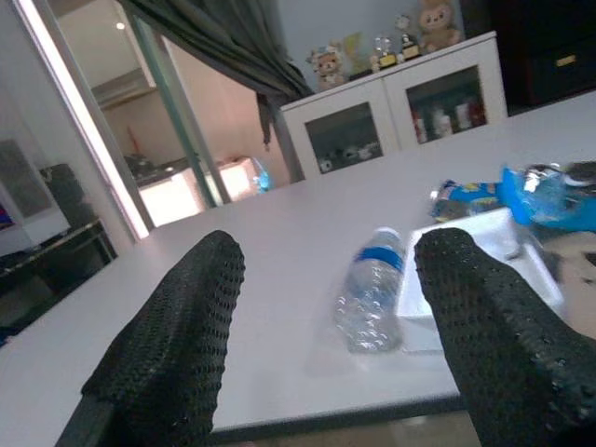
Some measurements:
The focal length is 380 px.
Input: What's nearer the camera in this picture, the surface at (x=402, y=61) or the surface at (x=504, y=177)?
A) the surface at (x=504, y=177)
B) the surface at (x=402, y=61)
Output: A)
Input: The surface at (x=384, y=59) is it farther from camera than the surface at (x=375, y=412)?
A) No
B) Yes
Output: B)
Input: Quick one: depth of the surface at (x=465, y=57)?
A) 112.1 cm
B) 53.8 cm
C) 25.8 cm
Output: A)
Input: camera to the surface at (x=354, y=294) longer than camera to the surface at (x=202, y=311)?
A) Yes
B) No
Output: A)
